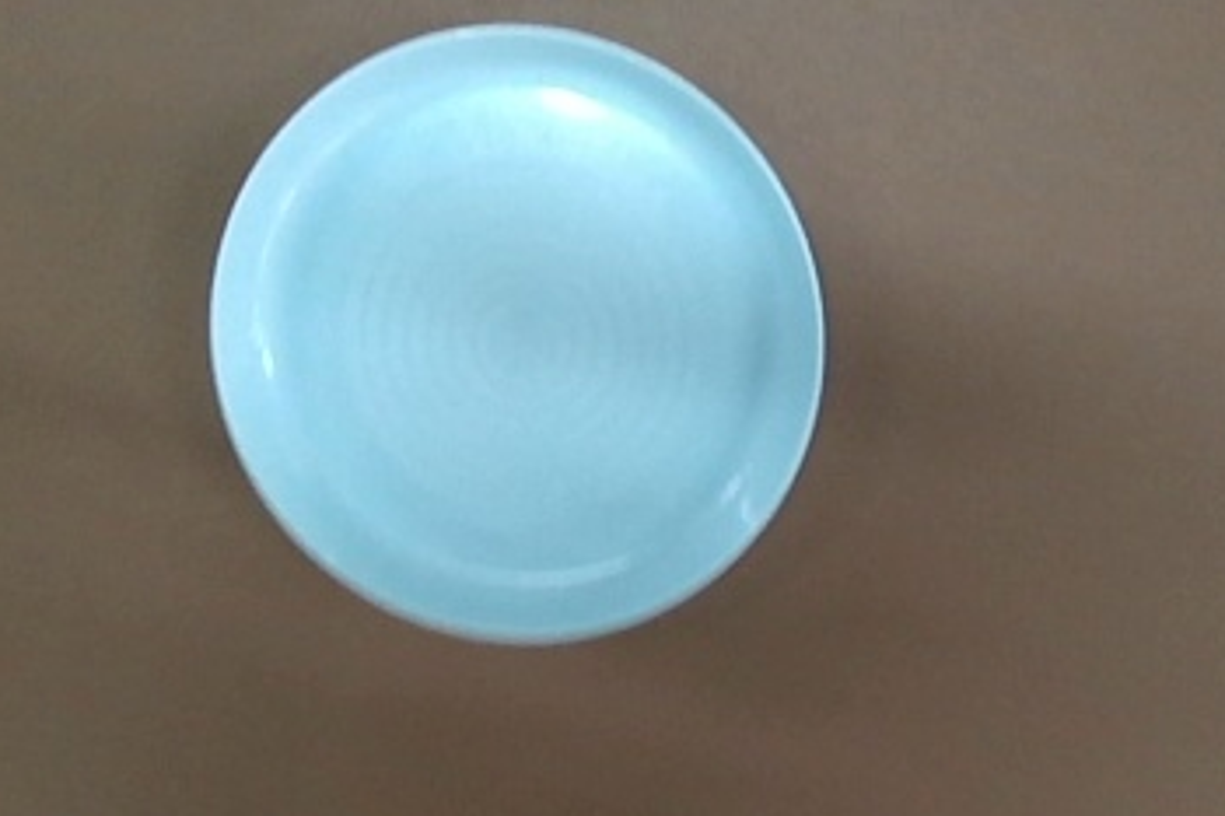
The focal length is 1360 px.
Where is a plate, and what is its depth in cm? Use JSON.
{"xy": [519, 320], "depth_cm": 42.2}
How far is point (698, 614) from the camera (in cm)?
45.3
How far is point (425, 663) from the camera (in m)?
0.461
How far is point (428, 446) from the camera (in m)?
0.435
